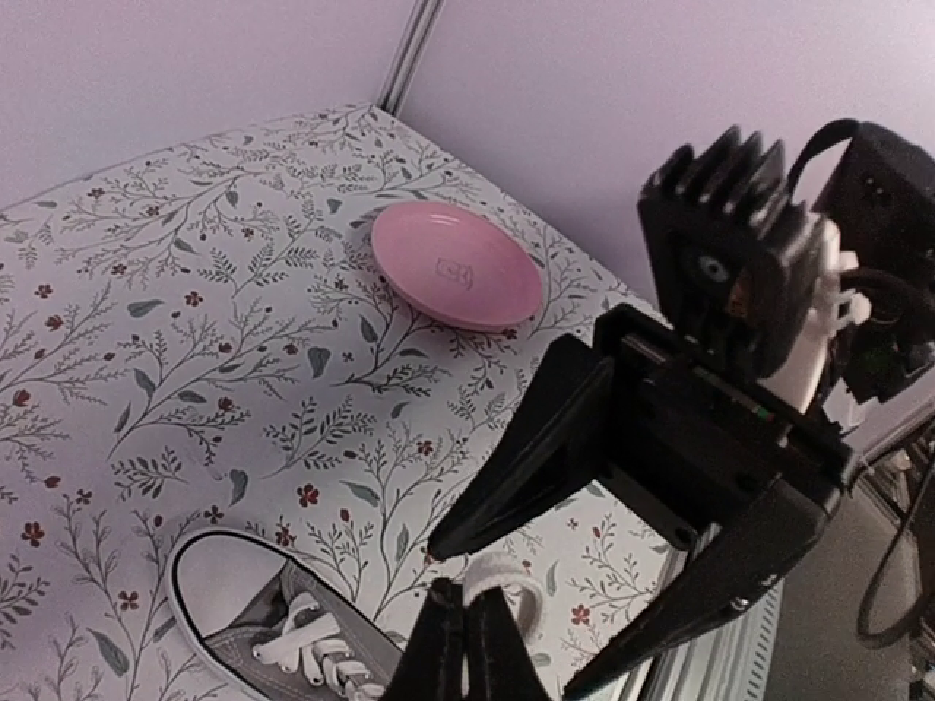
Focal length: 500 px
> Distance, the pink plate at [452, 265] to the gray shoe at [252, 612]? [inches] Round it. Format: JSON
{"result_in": 16}
